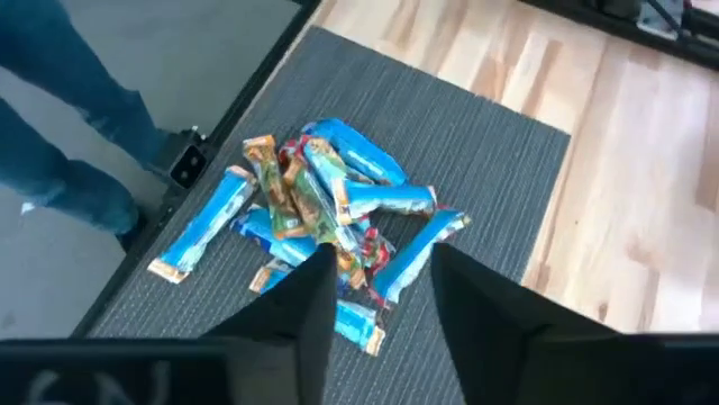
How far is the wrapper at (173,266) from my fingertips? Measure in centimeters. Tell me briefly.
Distance is 31.5 centimeters.
